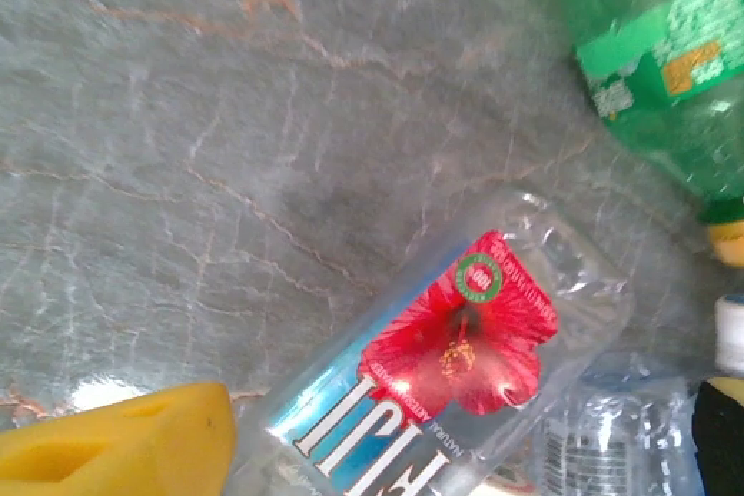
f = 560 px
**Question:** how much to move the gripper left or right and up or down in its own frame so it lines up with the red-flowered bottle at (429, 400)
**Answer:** 7 millimeters left and 38 millimeters down

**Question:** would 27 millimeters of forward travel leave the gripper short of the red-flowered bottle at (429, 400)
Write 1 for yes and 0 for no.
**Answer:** 1

